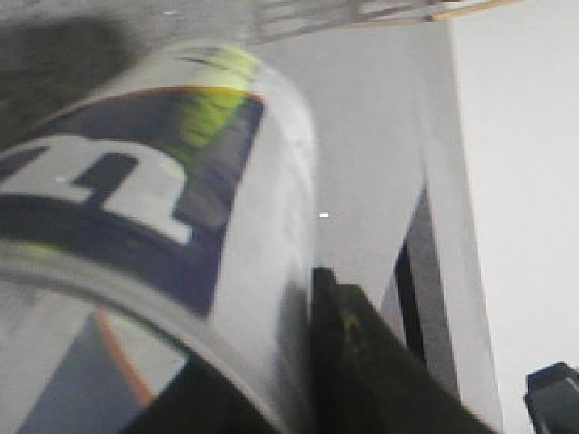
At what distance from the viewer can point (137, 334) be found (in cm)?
17.9

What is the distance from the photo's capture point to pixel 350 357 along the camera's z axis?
3.83 inches

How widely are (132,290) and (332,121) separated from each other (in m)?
0.459

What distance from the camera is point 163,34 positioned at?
303 millimetres

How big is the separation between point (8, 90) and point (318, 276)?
125mm

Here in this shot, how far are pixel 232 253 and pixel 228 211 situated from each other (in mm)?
12

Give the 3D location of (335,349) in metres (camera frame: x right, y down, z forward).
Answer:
(0.006, 0.018, 0.104)

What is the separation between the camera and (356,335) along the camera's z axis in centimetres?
10.4

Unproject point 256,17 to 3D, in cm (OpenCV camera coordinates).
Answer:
(-1.8, -10.8, 40.6)

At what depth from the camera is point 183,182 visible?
0.122 metres

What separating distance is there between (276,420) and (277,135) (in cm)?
10.2

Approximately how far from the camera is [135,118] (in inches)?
5.64

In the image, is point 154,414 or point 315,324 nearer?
point 154,414

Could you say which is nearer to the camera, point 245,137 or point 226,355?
point 226,355

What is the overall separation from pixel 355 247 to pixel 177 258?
478 millimetres

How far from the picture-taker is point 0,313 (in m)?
0.157

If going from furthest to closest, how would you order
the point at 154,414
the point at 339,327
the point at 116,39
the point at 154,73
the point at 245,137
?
the point at 116,39
the point at 154,73
the point at 245,137
the point at 339,327
the point at 154,414

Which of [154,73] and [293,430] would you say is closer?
[293,430]

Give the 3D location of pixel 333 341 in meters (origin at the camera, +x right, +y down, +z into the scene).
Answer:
(0.006, 0.017, 0.106)

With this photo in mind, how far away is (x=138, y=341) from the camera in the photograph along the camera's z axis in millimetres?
179

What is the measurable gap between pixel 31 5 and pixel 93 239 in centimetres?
15.5

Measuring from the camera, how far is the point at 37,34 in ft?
0.743

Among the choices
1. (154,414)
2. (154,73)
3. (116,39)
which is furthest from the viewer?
(116,39)
